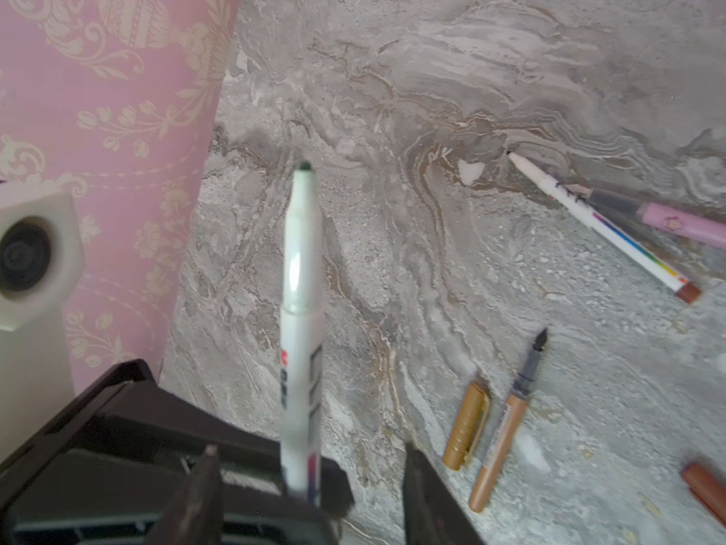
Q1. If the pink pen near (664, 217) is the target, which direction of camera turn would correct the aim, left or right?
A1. right

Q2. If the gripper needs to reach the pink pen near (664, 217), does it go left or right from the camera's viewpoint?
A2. right

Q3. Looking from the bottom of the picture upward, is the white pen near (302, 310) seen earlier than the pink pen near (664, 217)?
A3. yes

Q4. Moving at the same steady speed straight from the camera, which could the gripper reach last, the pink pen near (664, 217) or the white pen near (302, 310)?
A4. the pink pen

